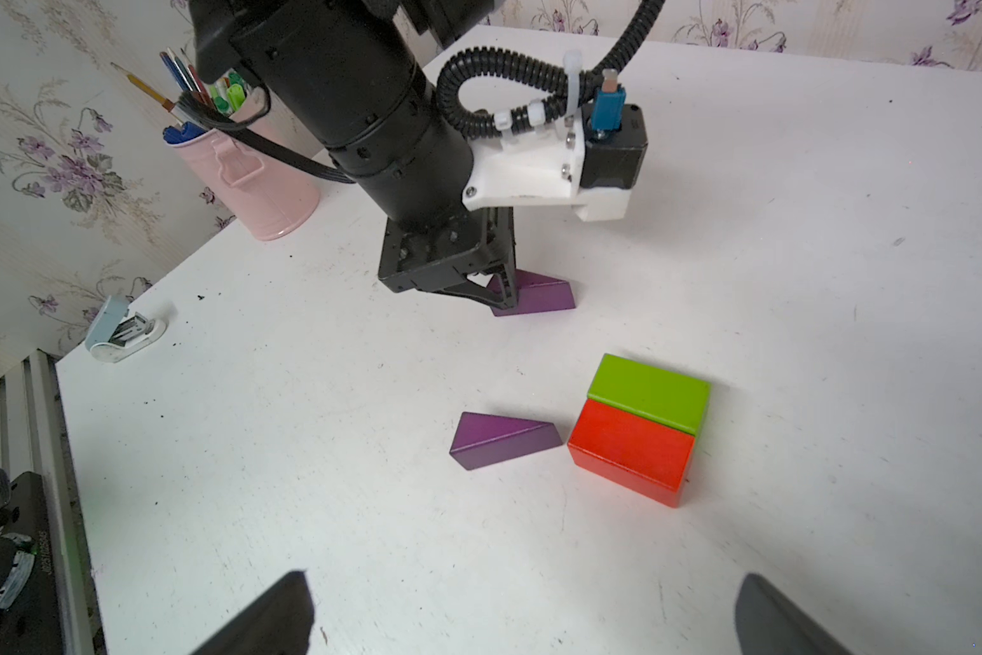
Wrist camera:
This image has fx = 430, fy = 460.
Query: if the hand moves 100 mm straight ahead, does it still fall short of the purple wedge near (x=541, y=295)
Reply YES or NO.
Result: YES.
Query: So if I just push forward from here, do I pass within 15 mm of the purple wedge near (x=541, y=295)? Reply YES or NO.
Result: NO.
